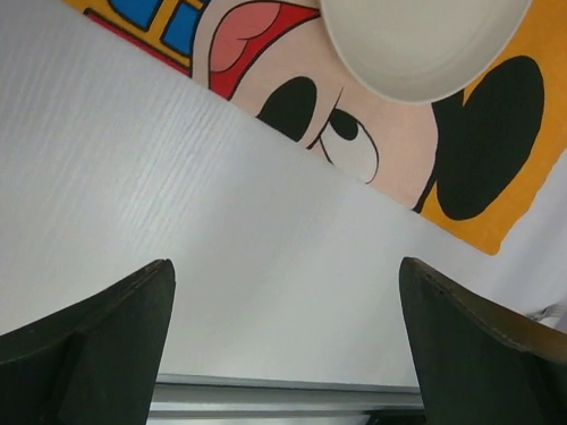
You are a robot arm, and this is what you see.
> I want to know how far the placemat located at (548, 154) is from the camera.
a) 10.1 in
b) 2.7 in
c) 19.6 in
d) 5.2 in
c) 19.6 in
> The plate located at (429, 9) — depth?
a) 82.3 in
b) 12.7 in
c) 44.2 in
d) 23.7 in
b) 12.7 in
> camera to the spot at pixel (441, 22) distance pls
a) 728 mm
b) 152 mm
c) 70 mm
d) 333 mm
d) 333 mm
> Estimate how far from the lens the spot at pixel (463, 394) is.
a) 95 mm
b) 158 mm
a) 95 mm
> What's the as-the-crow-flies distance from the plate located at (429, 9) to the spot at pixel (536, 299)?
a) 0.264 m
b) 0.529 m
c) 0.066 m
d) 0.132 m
b) 0.529 m
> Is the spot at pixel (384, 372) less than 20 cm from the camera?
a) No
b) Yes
a) No
